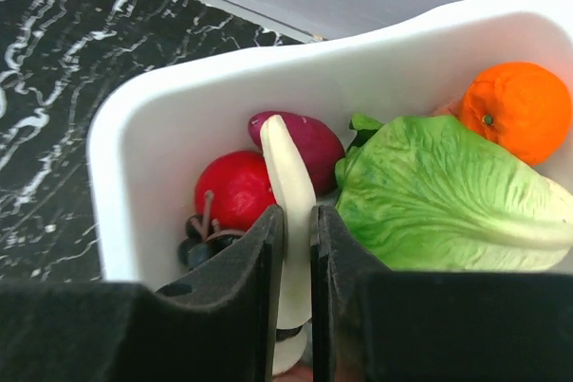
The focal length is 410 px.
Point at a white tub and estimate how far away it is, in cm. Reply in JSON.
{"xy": [155, 114], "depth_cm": 23.3}
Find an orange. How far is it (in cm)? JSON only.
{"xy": [518, 109], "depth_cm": 25.5}
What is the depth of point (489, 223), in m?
0.251
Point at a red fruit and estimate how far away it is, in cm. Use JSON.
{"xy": [236, 191], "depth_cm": 28.1}
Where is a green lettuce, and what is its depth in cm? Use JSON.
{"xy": [450, 199], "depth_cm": 25.4}
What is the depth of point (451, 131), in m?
0.257
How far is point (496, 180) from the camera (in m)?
0.255
